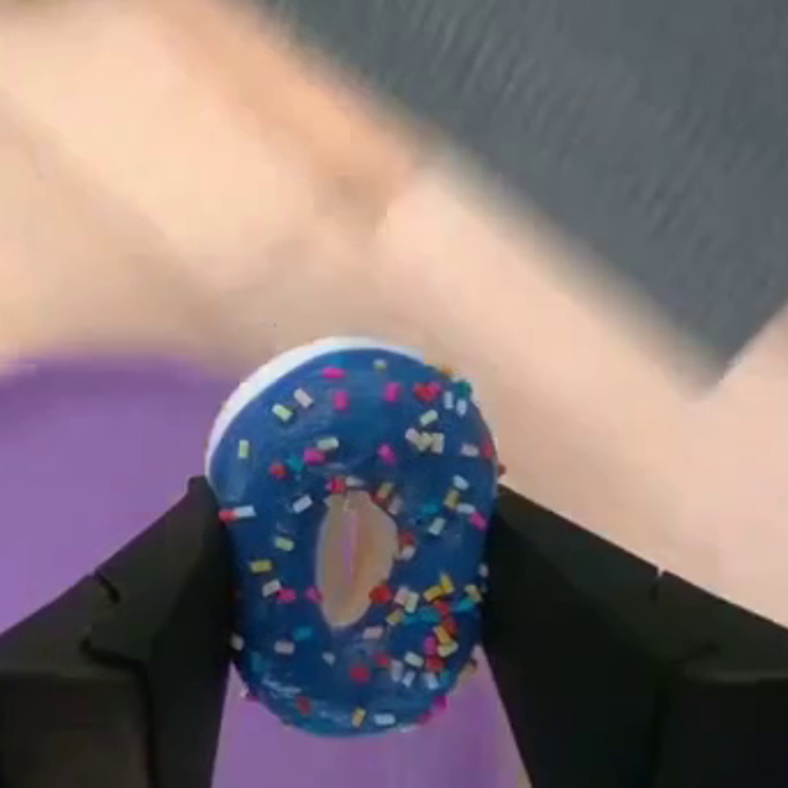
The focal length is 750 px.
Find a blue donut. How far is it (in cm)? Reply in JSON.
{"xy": [346, 420], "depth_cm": 8.7}
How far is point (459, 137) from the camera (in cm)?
18.7
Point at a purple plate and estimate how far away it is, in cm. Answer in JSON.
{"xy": [42, 464], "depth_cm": 21.3}
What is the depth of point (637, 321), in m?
0.180
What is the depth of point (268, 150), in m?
0.198
